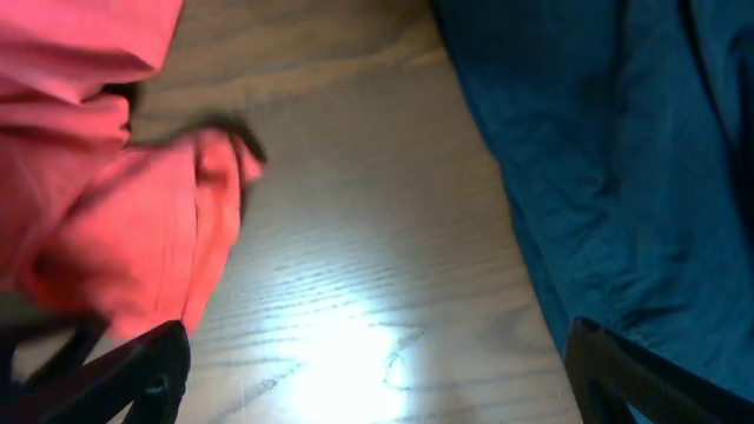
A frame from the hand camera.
the orange shirt at pixel (x=106, y=224) distance (gripper tips) (centimetres)	24.3
